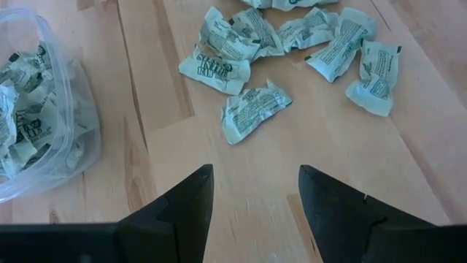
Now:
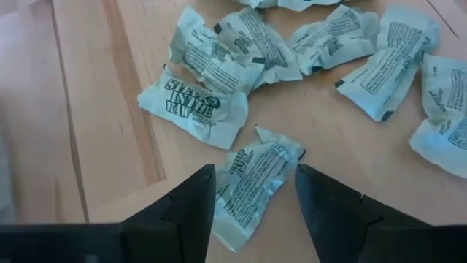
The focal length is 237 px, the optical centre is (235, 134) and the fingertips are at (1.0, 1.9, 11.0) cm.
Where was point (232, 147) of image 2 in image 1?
[240, 94]
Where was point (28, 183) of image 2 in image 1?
[106, 118]
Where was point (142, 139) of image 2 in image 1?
[180, 92]
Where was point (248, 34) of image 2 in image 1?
[251, 25]
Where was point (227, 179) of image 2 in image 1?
[238, 102]
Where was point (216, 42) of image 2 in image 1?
[230, 30]
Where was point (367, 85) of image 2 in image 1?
[324, 58]
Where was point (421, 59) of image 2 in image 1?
[360, 43]
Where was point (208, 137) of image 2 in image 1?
[225, 89]
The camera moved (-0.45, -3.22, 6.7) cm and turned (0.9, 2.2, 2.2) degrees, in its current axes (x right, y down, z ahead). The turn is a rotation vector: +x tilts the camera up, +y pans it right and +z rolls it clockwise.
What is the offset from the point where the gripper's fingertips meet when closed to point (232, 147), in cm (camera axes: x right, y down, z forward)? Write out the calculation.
Match in image 1: (240, 94)
Lens distortion: small
With the camera's turn undone = (240, 94) rotated by (-0.9, -2.2, -2.2) degrees = (229, 98)
Parallax in y = 98 - 147 = -49 px
Pixels from centre = 98 - 134 = -36 px
Depth = (focal length · move down - pixels from centre · move ahead) / parallax = (237 · (-3.22) - (-36) · 6.7) / (-49) = (-763.14 - (-241.2)) / (-49) = -521.94 / (-49) = 10.7 cm
Right of the camera = (x - centre x) · depth / focal length = (232 - 235) · 10.7 / 237 = -0.1 cm
Down from the camera = (y - centre y) · depth / focal length = (147 - 134) · 10.7 / 237 = 0.6 cm
Offset = (right, down, depth) - fingertips = (-0.1, 0.6, 10.7) - (1.0, 1.9, 11.0) = (-1.1, -1.3, -0.3) cm
Between the fingers? maybe
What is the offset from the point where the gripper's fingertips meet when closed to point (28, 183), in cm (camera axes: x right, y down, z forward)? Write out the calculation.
Match in image 1: (106, 118)
Lens distortion: small
With the camera's turn undone = (106, 118) rotated by (-0.9, -2.2, -2.2) degrees = (94, 127)
Parallax in x = 94 - 28 = 66 px
Pixels from centre = 94 - 235 = -141 px
Depth = (focal length · move right - pixels from centre · move ahead) / parallax = (237 · (-0.45) - (-141) · 6.7) / 66 = (-106.65 - (-944.7)) / 66 = 838.05 / 66 = 12.7 cm
Right of the camera ≈ -11.3 cm
Down from the camera ≈ 2.7 cm
Offset = (right, down, depth) - fingertips = (-11.3, 2.7, 12.7) - (1.0, 1.9, 11.0) = (-12.3, 0.8, 1.7) cm
Between the fingers? no
